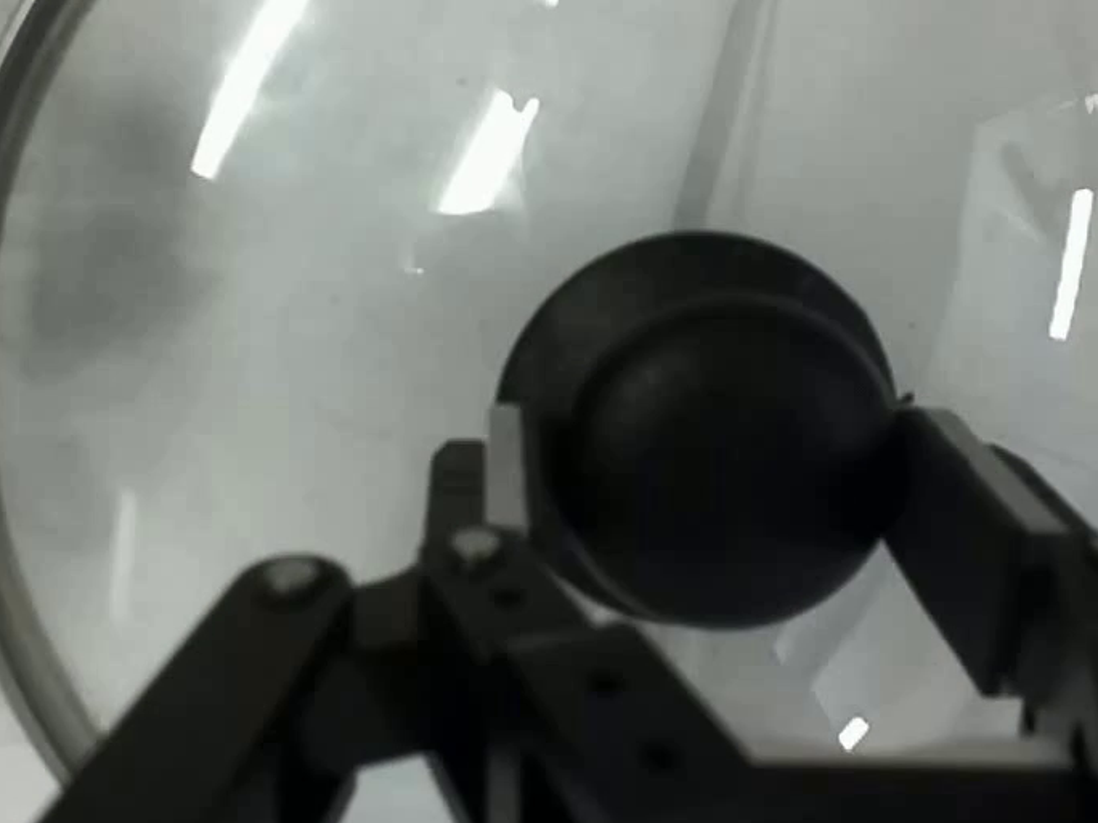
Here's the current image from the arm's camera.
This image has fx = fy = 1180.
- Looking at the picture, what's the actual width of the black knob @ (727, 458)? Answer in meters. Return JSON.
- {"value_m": 0.048}
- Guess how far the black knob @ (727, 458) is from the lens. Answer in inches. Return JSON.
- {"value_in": 5.8}
